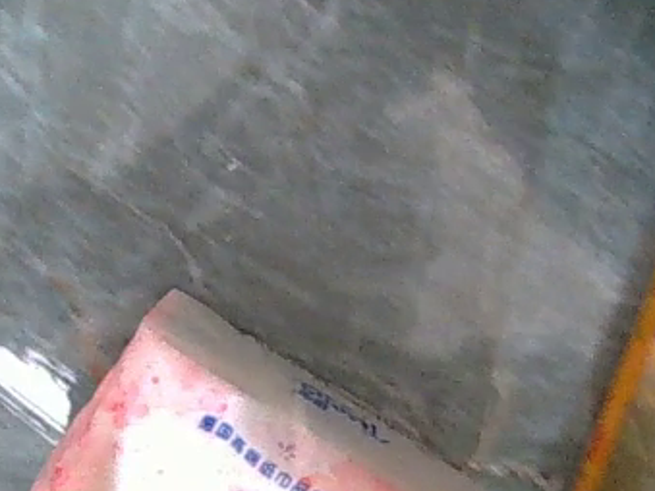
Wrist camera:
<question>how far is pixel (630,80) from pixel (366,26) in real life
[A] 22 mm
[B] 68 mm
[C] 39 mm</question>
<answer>C</answer>
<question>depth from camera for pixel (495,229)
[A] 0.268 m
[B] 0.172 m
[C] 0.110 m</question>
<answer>C</answer>
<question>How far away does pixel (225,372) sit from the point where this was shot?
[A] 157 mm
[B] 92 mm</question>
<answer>B</answer>
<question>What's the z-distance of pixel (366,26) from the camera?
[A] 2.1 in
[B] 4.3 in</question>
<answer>B</answer>
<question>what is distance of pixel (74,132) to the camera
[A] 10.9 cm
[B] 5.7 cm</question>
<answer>A</answer>
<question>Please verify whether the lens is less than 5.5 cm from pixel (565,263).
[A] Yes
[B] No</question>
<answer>B</answer>
